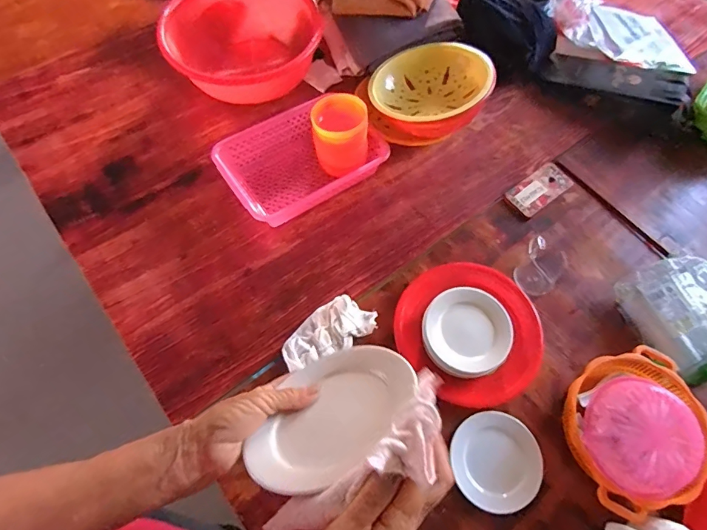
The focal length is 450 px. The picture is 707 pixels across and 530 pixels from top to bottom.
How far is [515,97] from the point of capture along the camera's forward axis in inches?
41.83

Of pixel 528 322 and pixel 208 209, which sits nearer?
pixel 528 322

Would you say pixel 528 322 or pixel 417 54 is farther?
pixel 417 54

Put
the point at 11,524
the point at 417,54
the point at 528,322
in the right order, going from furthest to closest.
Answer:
1. the point at 417,54
2. the point at 528,322
3. the point at 11,524

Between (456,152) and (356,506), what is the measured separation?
844 mm

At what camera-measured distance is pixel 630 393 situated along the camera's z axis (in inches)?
25.41

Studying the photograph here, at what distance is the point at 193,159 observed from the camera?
3.219ft

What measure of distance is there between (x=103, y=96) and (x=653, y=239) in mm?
1243

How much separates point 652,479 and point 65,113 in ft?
4.277

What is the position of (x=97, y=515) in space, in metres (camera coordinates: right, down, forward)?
(-0.189, 0.185, 0.345)

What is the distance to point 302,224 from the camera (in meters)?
0.903

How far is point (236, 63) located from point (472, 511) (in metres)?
1.116

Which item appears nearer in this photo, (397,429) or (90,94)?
(397,429)

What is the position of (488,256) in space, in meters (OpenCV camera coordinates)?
(0.269, -0.017, 0.875)

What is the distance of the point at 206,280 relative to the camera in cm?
84.3

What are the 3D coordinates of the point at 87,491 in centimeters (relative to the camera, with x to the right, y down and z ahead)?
(-19.6, 16.8, 34.5)

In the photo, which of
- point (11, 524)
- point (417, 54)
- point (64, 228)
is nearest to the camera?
point (11, 524)

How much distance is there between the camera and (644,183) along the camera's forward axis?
96.1 centimetres

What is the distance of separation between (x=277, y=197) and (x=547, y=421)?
0.662 m

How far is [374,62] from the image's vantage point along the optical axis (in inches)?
40.54

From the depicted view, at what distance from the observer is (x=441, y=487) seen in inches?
12.10

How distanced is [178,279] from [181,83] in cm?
52.3

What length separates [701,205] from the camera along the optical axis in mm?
941
